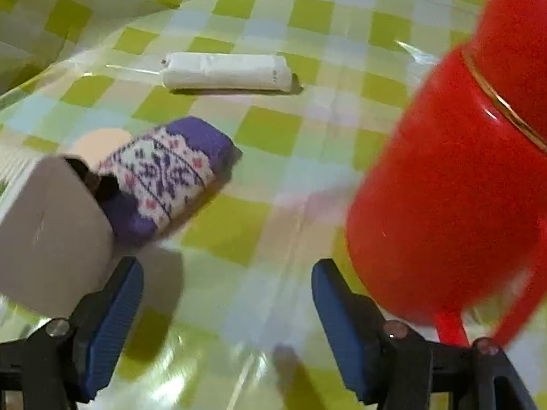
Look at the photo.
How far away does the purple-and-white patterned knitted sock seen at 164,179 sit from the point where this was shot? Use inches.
10.0 in.
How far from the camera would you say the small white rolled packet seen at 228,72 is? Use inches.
13.1 in.
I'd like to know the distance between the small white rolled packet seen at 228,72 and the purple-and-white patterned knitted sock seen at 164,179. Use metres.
0.144 m.
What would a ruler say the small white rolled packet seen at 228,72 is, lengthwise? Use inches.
5.5 in.
